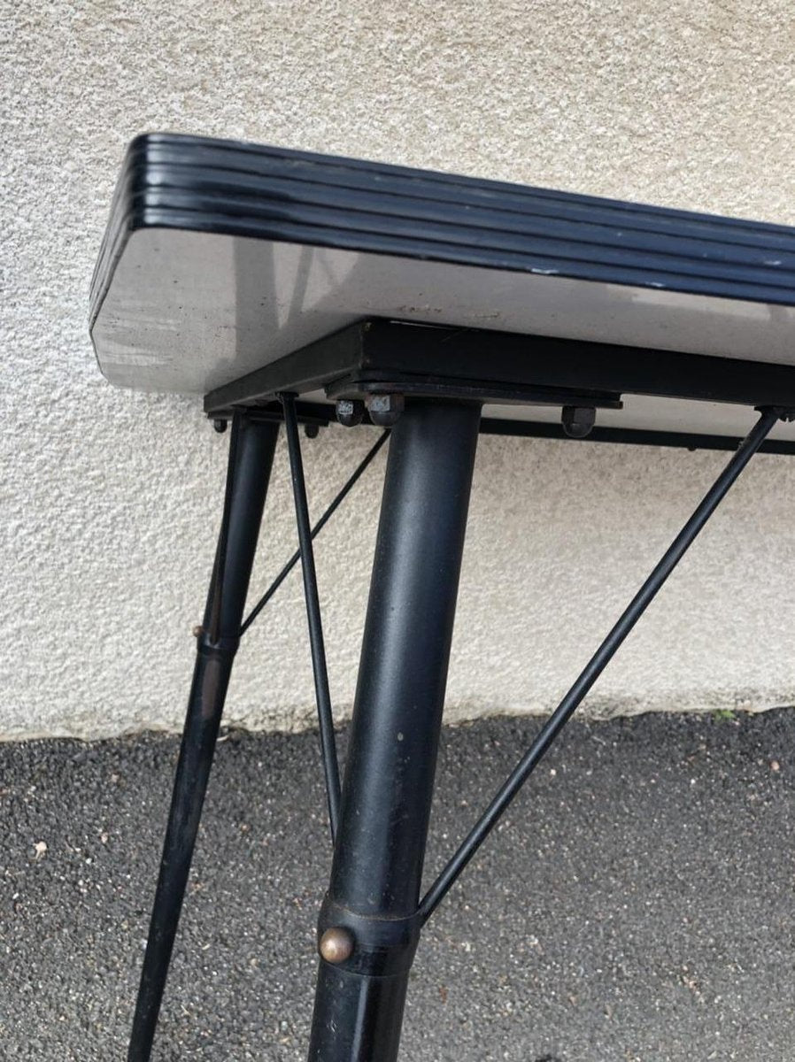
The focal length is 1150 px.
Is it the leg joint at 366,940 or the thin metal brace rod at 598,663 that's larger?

The thin metal brace rod.

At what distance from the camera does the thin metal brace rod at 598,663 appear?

Roughly 560 millimetres.

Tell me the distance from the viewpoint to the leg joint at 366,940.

Roughly 495 millimetres.

